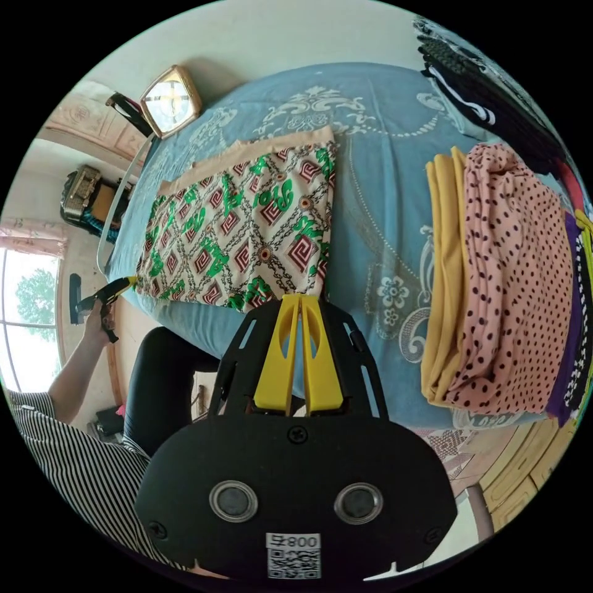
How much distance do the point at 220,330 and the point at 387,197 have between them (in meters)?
0.366

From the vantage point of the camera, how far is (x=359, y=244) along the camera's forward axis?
0.236 meters

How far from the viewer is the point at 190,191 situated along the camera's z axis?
0.383 meters

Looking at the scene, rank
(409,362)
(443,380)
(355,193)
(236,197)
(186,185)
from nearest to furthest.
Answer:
(443,380) → (409,362) → (355,193) → (236,197) → (186,185)

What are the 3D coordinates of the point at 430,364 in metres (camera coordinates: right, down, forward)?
(0.162, 0.079, 0.168)

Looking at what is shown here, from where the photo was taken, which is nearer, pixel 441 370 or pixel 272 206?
pixel 441 370

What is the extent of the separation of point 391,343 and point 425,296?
81 mm

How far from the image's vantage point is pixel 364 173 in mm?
237

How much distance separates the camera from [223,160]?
347 millimetres

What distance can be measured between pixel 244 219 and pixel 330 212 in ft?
0.544

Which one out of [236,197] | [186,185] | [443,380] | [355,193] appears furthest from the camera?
[186,185]

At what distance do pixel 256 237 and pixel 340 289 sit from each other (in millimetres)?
164

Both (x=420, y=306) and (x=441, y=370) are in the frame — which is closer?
(x=441, y=370)

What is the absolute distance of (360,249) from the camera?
9.24 inches

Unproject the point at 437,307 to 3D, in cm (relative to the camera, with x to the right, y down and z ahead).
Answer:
(17.3, 1.0, 17.4)

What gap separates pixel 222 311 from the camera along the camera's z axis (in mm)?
301

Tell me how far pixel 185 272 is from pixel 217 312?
0.151 meters

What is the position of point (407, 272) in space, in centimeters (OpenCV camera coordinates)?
(15.1, -3.8, 21.1)

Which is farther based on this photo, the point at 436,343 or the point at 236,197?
the point at 236,197

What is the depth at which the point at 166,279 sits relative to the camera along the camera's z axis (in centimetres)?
38.1

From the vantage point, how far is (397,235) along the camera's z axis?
21.7 centimetres

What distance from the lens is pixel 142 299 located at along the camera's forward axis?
43.1 cm

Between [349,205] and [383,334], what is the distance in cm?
20.1
